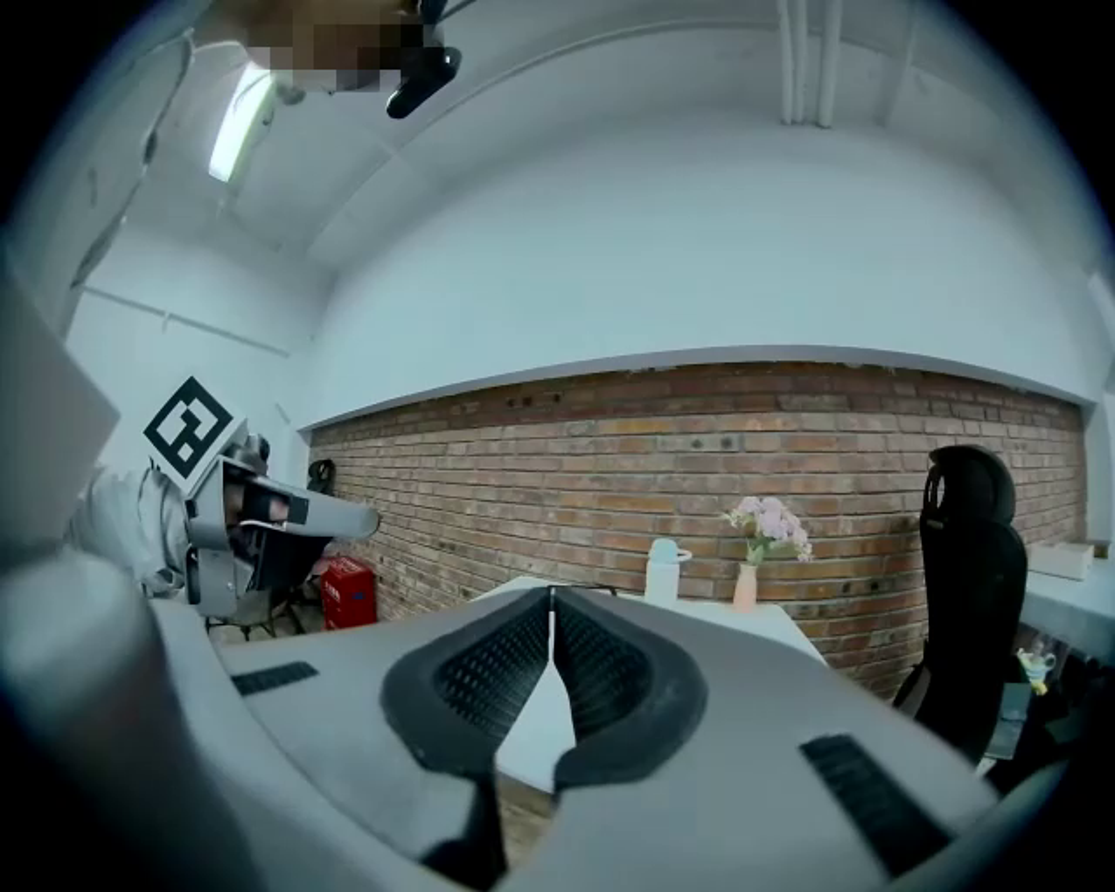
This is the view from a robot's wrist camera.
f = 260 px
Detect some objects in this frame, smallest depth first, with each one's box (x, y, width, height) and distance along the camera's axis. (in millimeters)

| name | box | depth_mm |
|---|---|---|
| pink flower bouquet | [723, 497, 89, 69] | 474 |
| pink vase | [732, 563, 26, 49] | 517 |
| white bottle | [645, 538, 47, 68] | 597 |
| red box | [321, 556, 55, 73] | 1047 |

